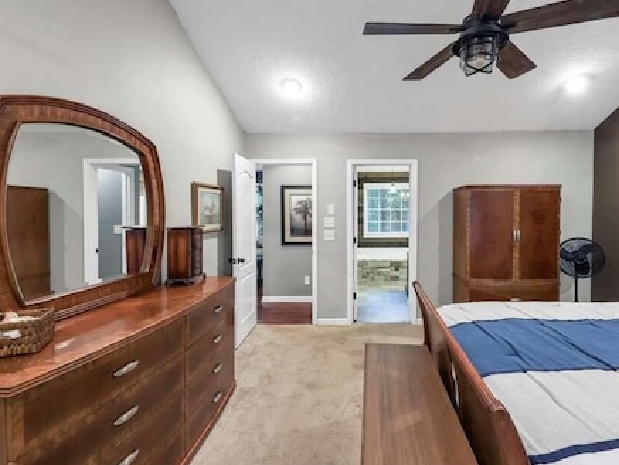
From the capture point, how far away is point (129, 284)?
2.49 meters

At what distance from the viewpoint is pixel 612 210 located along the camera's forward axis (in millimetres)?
3506

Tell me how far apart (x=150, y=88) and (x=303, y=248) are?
3.51 m

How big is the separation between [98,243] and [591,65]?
13.9 ft

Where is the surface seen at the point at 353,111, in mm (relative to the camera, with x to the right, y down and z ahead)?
(534, -1386, 3916)

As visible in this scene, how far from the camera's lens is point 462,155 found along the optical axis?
4.11 m

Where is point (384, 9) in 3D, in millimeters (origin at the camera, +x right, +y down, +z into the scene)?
(613, -1774, 2641)

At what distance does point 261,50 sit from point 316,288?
9.06ft

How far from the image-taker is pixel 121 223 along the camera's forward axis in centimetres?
245

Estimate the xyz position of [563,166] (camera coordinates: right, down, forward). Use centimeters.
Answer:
(316, -81, 388)

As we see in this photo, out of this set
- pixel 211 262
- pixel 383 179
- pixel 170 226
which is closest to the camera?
pixel 170 226

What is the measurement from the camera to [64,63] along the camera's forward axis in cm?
203

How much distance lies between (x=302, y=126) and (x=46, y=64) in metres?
2.72

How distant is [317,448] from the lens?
7.40ft

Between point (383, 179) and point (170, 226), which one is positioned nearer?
point (170, 226)

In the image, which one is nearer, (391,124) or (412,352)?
(412,352)

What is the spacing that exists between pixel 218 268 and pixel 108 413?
2.31m

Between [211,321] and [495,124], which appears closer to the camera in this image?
[211,321]

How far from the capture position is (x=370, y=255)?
704 centimetres

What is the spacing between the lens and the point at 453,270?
4148mm

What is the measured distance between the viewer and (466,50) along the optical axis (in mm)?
1703

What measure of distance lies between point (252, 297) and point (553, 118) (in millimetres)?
4163

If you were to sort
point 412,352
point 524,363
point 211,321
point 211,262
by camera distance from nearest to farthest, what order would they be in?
point 524,363 → point 412,352 → point 211,321 → point 211,262
